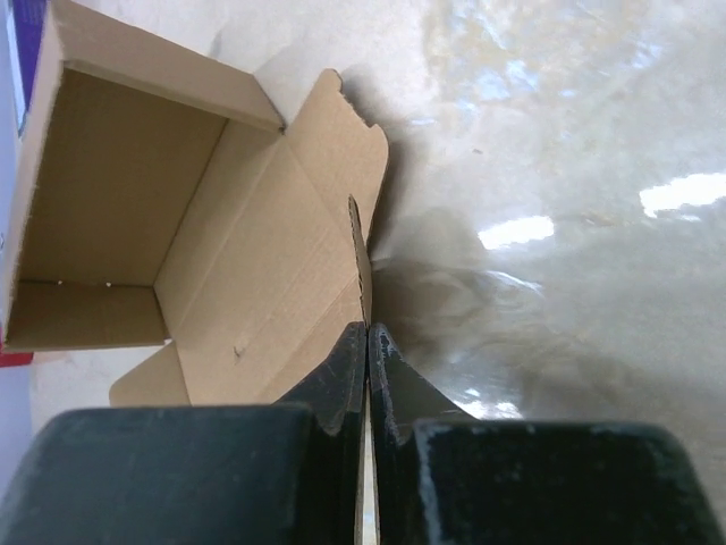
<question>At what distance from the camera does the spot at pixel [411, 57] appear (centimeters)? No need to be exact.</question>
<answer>17 centimeters</answer>
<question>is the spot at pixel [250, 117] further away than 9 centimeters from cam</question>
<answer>yes</answer>
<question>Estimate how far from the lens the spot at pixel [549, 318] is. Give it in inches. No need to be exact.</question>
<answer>5 inches</answer>
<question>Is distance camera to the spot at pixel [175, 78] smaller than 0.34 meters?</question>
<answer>yes</answer>
